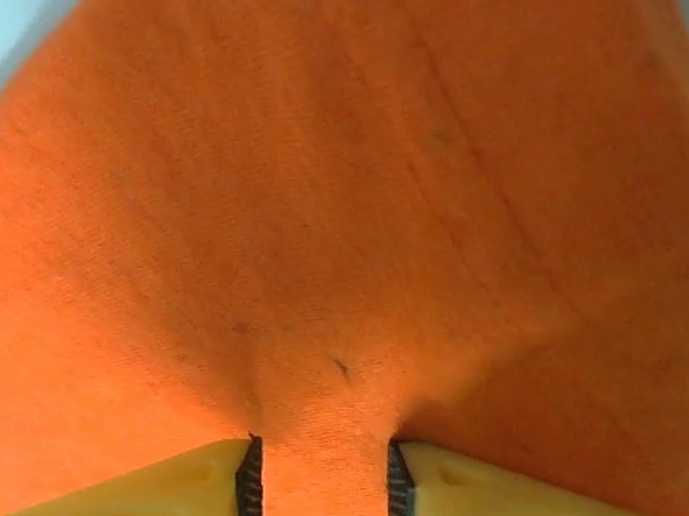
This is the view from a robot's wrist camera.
Estimate, in the real 3D scene, the distance from pixel (451, 405) to pixel (479, 285). Use centimeters.
1.8

Quick one: depth of pixel (663, 168), in centimeters?
6.4

Could you estimate how far pixel (341, 153) is from the camera, in centimeters?
7.3

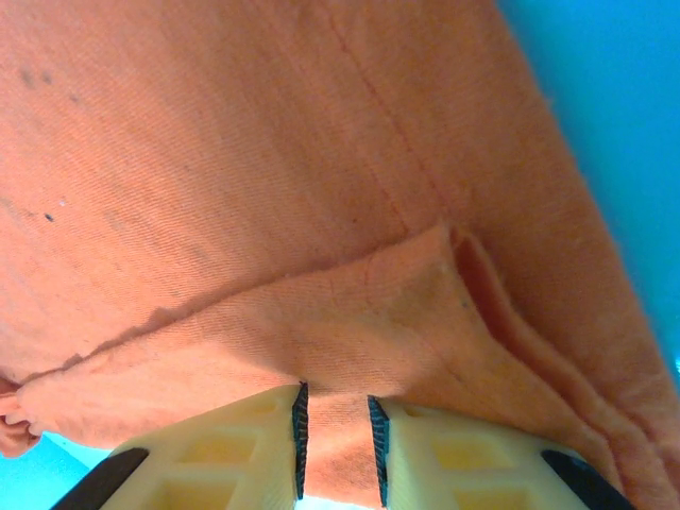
Estimate, in the real 3D scene, the distance from pixel (344, 483) to pixel (326, 386). Use centimeters.
4.6

Quick one: depth of pixel (406, 250), in centimeters?
5.6

Could you estimate how far pixel (169, 462) is from the camera, in centimeters?
6.0

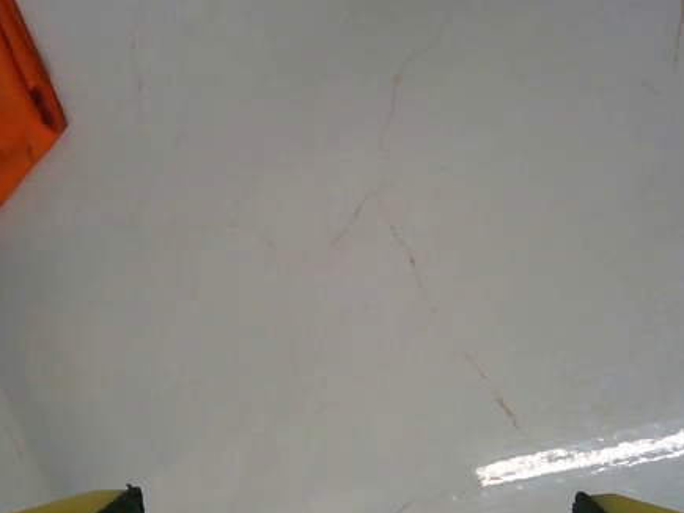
Estimate, in the real 3D scene, the distance from pixel (571, 250) to pixel (467, 219). Use centimeters.
4.3

Quick one: depth of pixel (304, 356), in centimeters?
32.1

Could you estimate how far pixel (562, 8) is from the camera, in centimeters?
21.7

